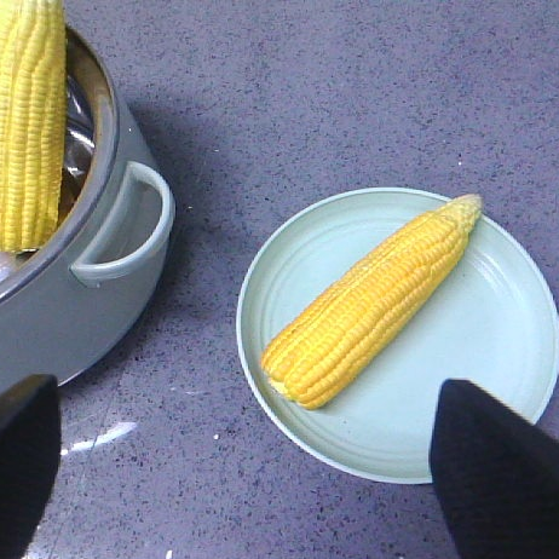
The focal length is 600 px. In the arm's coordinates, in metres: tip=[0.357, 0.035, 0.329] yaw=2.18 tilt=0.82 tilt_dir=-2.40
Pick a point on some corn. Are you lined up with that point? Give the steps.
Corn: pixel (326, 347)
Going straight down, the gripper lands at: (301, 515)
Offset right in the image ≈ 0.018 m
Offset up in the image ≈ 0.087 m
Image right, in the arm's axes = (cos(yaw), sin(yaw)) = (cos(2.18), sin(2.18)) = (-0.572, 0.820)
Image up, in the arm's axes = (-sin(yaw), cos(yaw)) = (-0.820, -0.572)
Move = offset right × image right + offset up × image up = 0.018 × (-0.572, 0.820) + 0.087 × (-0.820, -0.572) = (-0.082, -0.035) m
Goal = tip + move = (0.357, 0.035) + (-0.082, -0.035) = (0.275, 0.000) m
Length of the move = √((-0.082)² + (-0.035)²) = 0.089 m
Lined up (within 0.02 m)? 0.089 ≥ 0.02, so no
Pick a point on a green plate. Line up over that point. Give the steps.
Green plate: pixel (487, 329)
Going straight down, the gripper lands at: (301, 515)
Offset right in the image ≈ 0.121 m
Offset up in the image ≈ 0.111 m
Image right, in the arm's axes = (cos(yaw), sin(yaw)) = (cos(2.18), sin(2.18)) = (-0.572, 0.820)
Image up, in the arm's axes = (-sin(yaw), cos(yaw)) = (-0.820, -0.572)
Move = offset right × image right + offset up × image up = 0.121 × (-0.572, 0.820) + 0.111 × (-0.820, -0.572) = (-0.160, 0.036) m
Goal = tip + move = (0.357, 0.035) + (-0.160, 0.036) = (0.197, 0.071) m
Length of the move = √((-0.160)² + 0.036²) = 0.164 m
Lined up before the move (within 0.02 m)? 0.164 ≥ 0.02, so no
